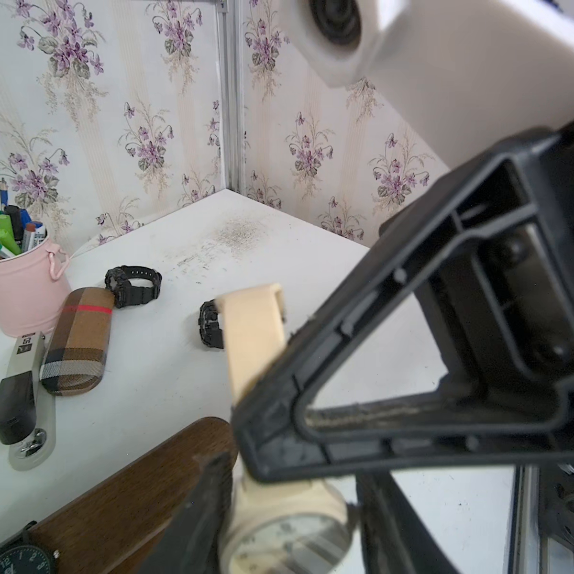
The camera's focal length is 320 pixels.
measured fingertip distance to the beige watch at <288, 529> (cm) ... 2
forward distance from the gripper tips along the gripper's axis to the plaid cylinder at <74, 361> (cm) ... 23
fingertip-to-black watch at <128, 293> lateral offset (cm; count right as positive) ... -24
the plaid cylinder at <74, 361> side relative to gripper (left/right) ... left
